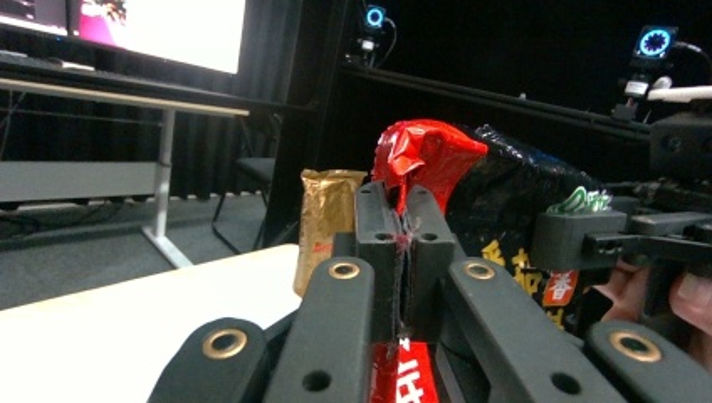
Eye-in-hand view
<question>Estimate how far from the lens the point at (47, 188) is.</question>
<answer>1416 millimeters</answer>
<question>Estimate how far from the lens the point at (31, 17) is.</question>
<answer>1198 millimeters</answer>
<question>Estimate how far from the lens the point at (93, 235) is.</question>
<answer>1713 millimeters</answer>
<question>Estimate how far from the lens the point at (452, 237) is.</question>
<answer>79 millimeters</answer>
<question>Estimate how far from the lens the point at (29, 24) is.</question>
<answer>1197 millimeters</answer>
<question>Estimate how far from the lens the point at (34, 360) is.</question>
<answer>311 millimeters</answer>
